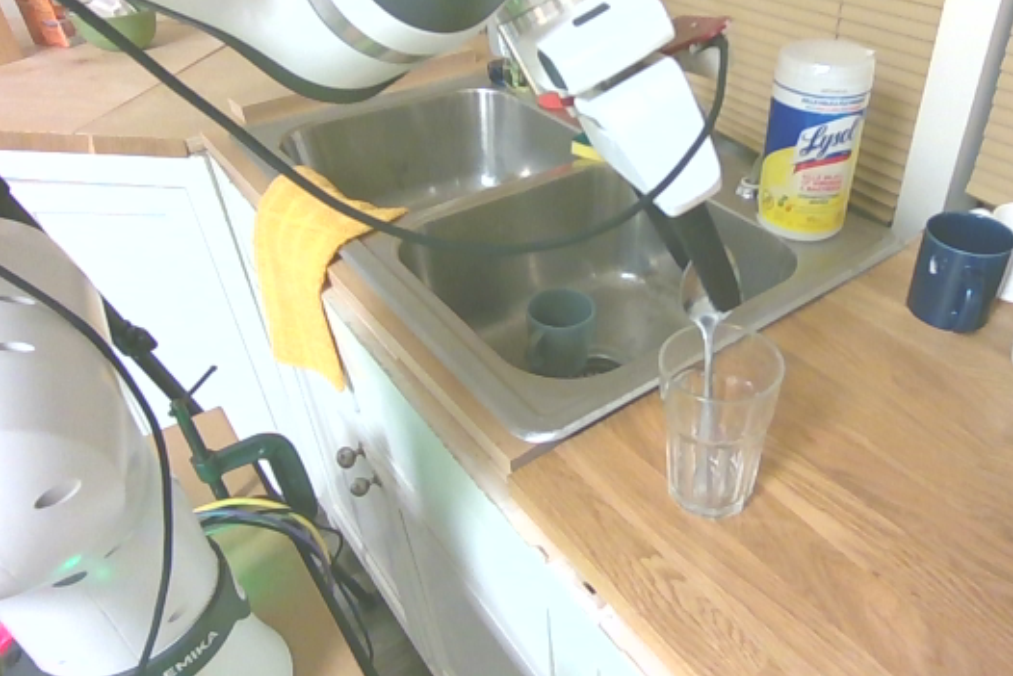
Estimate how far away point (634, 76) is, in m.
0.388
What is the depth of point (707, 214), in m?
0.455
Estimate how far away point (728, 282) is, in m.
0.486
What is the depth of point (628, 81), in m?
0.387
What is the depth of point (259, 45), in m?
0.419
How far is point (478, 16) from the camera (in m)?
0.366
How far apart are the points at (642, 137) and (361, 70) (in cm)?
15.3
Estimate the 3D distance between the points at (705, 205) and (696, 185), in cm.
5.2
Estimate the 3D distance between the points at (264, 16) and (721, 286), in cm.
30.2
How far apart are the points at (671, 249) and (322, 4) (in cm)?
29.2
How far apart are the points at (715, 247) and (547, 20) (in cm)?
16.5
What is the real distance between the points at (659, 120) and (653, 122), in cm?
0.3
